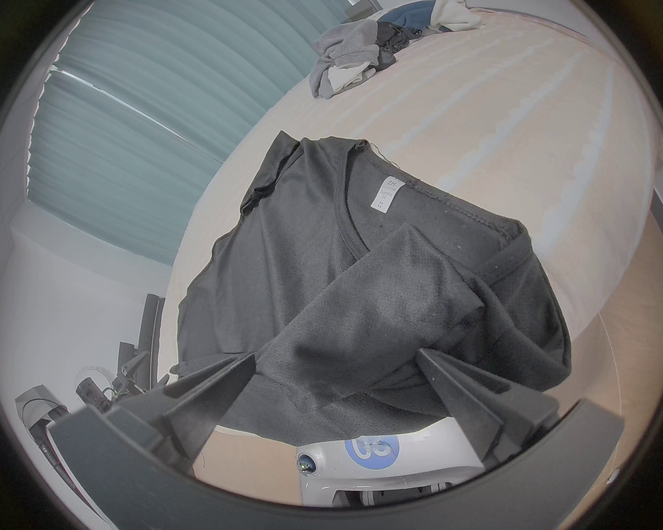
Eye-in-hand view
Prompt: Which one is more distant from the lens: pixel x=389, y=223 or pixel x=260, y=172?
Response: Pixel x=260, y=172, I'd say.

Prompt: Roughly how far is pixel x=327, y=236 from pixel x=472, y=304 in the actual scene in m? Roughly is fine.
Response: Roughly 0.13 m in a straight line.

Prompt: Tell me the distance from the camera to pixel x=327, y=236. In m, please. Roughly is fine.
Response: Its depth is about 0.17 m.

Prompt: What distance separates pixel x=455, y=341 from the camera in m? Roughly is fine.
Response: About 0.08 m.

Prompt: What's the camera's distance to pixel x=322, y=196 in m? Roughly is fine.
Response: Approximately 0.19 m.

Prompt: Which is nearer in depth, pixel x=472, y=304 or pixel x=475, y=148?
Response: Pixel x=472, y=304.

